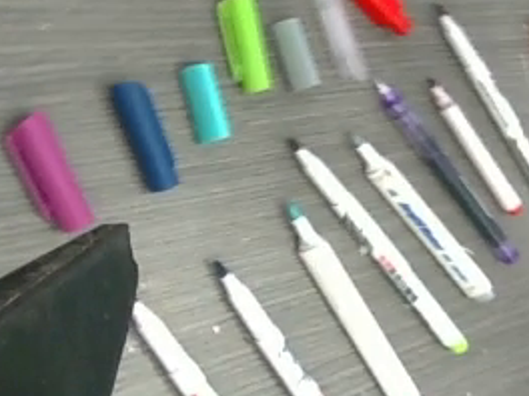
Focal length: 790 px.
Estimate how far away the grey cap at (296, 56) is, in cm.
32.7
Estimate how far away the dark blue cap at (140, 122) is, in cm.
28.4
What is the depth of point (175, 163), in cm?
29.1
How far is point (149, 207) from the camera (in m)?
0.290
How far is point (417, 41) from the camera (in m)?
0.390
